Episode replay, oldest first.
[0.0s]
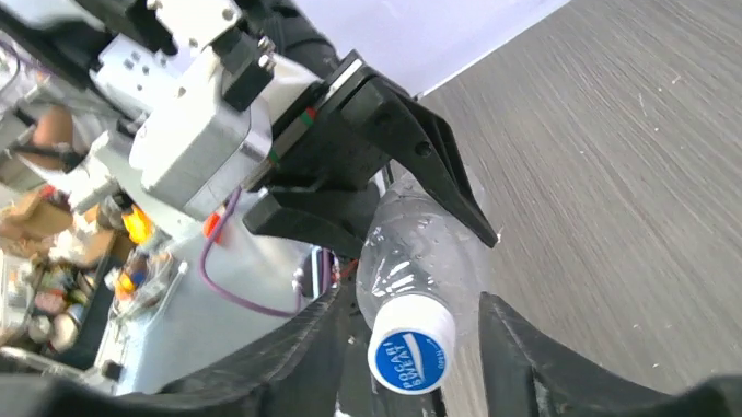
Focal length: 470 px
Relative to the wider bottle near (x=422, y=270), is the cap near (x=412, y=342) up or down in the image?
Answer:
down
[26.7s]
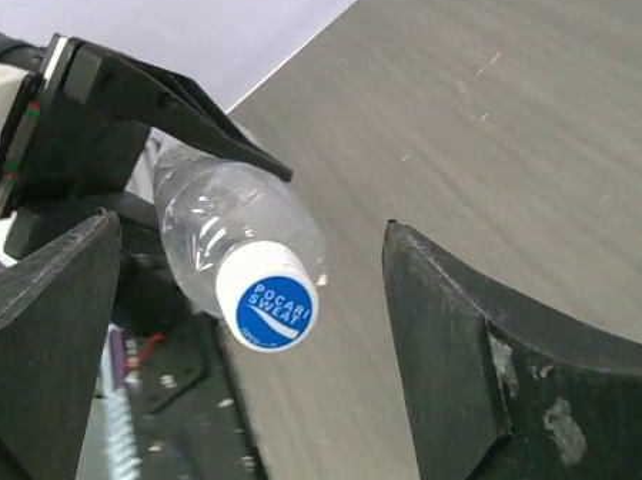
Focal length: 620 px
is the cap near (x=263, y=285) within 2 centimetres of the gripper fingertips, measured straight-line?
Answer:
nope
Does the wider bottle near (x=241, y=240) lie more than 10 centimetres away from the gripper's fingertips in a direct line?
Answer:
nope
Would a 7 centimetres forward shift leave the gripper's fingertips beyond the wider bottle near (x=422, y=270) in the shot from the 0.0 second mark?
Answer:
yep
